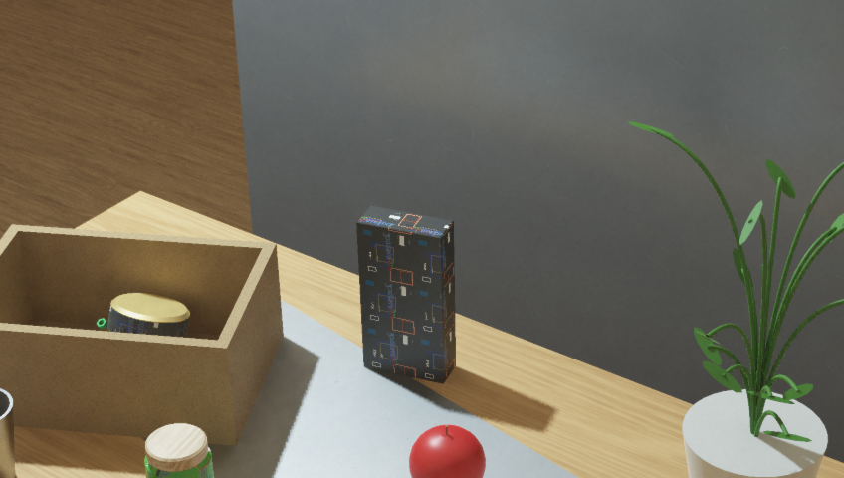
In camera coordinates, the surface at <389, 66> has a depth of 2.12 m.
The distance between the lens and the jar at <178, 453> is 1.55 m.
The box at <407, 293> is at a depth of 1.77 m.
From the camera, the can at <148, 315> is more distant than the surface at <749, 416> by 0.27 m.
